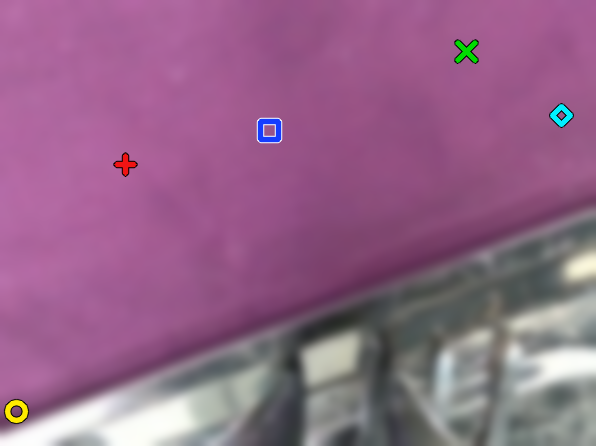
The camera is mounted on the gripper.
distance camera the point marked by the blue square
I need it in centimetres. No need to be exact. About 13 cm.
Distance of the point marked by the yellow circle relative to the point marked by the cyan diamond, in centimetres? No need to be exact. approx 13 cm
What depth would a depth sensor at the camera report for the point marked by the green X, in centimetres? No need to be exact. Maybe 12 cm.
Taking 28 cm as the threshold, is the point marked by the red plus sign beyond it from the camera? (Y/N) N
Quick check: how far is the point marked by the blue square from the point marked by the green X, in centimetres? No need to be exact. About 4 cm apart.
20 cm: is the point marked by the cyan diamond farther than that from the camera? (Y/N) N
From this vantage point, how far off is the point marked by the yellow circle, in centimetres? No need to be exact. Estimated at 16 cm.
